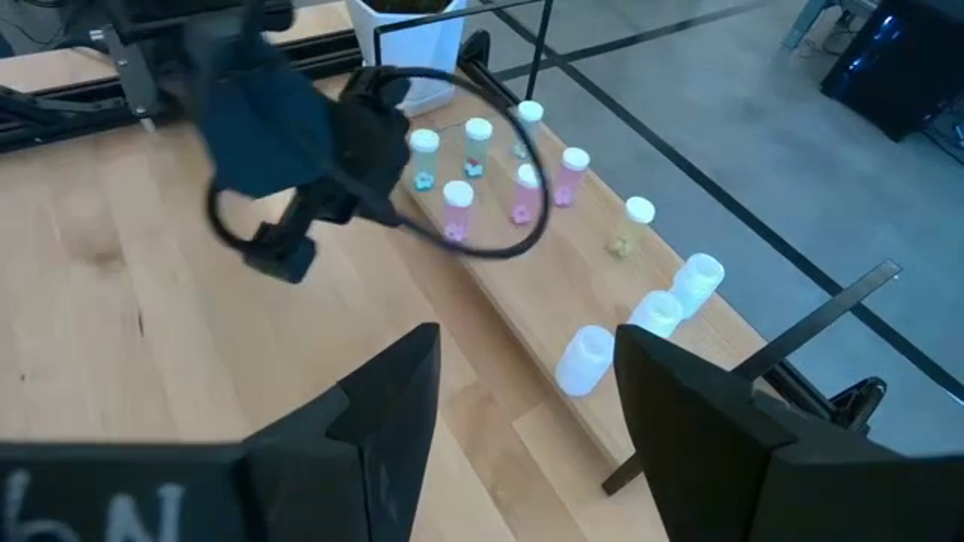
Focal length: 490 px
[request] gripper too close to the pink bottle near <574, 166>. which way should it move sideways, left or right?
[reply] left
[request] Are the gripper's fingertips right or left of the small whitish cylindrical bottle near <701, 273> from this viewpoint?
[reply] left
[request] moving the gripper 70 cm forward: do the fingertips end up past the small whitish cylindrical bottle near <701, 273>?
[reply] Yes.
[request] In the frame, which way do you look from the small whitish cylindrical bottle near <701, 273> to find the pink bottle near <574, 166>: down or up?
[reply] up
